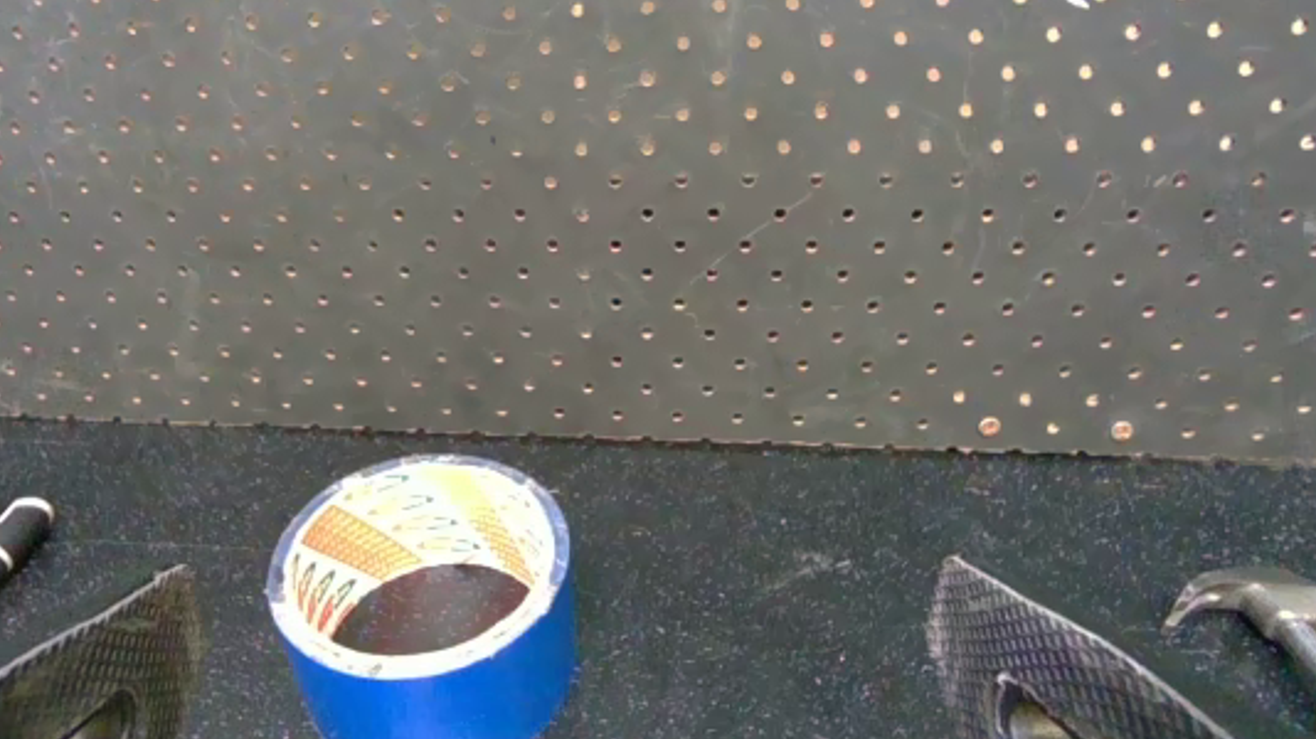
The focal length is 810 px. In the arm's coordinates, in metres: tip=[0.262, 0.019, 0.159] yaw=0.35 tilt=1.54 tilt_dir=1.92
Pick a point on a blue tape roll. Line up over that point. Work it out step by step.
Blue tape roll: at (427, 599)
Spot straight below the gripper: below the picture
Error right in the picture ≈ -0.060 m
Error up in the picture ≈ 0.133 m
Picture right, in the arm's axes = (cos(yaw), sin(yaw)) = (cos(0.35), sin(0.35)) = (0.939, 0.343)
Picture up, in the arm's axes = (-sin(yaw), cos(yaw)) = (-0.343, 0.939)
Move = error right × picture right + error up × picture up = -0.060 × (0.939, 0.343) + 0.133 × (-0.343, 0.939) = (-0.102, 0.104) m
Target = tip + move = (0.262, 0.019) + (-0.102, 0.104) = (0.160, 0.123) m
Length of the move = √((-0.102)² + 0.104²) = 0.146 m
Already lined up (within 0.02 m)? 0.146 ≥ 0.02, so no
